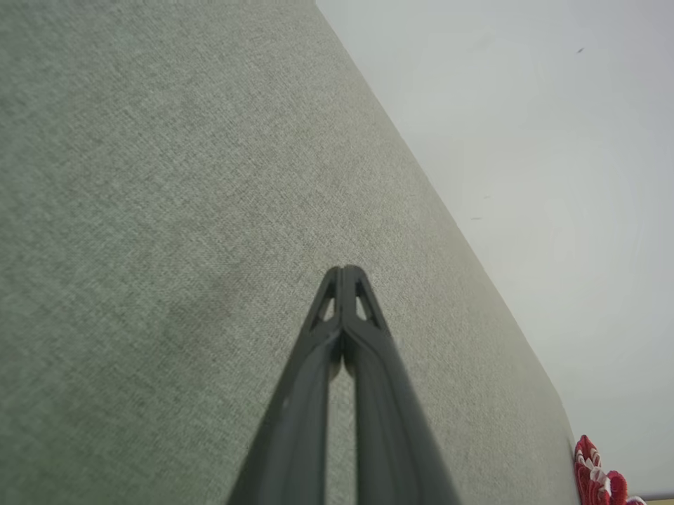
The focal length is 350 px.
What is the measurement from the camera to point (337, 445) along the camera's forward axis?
0.151 metres

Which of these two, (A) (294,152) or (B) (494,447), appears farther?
(B) (494,447)

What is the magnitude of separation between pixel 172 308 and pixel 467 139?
1.719ft

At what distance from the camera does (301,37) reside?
0.235 metres

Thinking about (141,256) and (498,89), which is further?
(498,89)

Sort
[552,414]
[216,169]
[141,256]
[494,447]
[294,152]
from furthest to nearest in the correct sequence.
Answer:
[552,414] → [494,447] → [294,152] → [216,169] → [141,256]

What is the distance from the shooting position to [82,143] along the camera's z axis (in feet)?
0.346

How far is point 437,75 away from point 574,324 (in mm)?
574

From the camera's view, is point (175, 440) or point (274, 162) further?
point (274, 162)

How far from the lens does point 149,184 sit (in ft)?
0.388

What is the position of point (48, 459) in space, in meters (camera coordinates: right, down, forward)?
(-0.072, 0.052, 0.082)

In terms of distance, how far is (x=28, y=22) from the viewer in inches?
3.99

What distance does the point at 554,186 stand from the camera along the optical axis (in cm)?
53.7

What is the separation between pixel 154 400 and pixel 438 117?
0.527 meters

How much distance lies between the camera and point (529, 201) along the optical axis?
1.855ft

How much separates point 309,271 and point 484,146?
0.470 meters

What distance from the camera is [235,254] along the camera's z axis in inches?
5.36

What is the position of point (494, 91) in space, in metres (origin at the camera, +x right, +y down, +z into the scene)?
(0.222, -0.228, 0.474)

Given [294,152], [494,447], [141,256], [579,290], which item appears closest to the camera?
[141,256]

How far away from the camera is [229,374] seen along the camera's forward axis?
122mm

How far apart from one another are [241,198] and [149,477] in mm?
101

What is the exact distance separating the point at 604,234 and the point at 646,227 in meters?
0.061

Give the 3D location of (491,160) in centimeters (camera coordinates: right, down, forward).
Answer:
(24.4, -14.5, 54.0)
